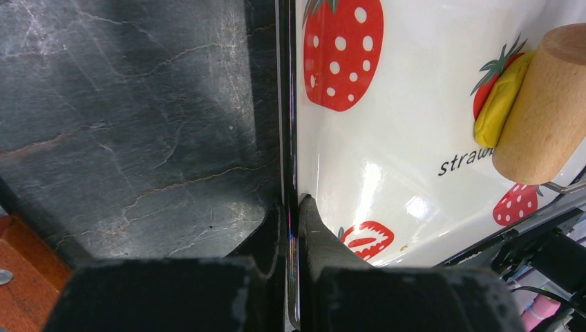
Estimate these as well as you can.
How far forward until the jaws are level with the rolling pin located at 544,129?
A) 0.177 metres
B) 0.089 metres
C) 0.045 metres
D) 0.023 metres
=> C
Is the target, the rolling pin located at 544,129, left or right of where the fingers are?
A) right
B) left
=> A
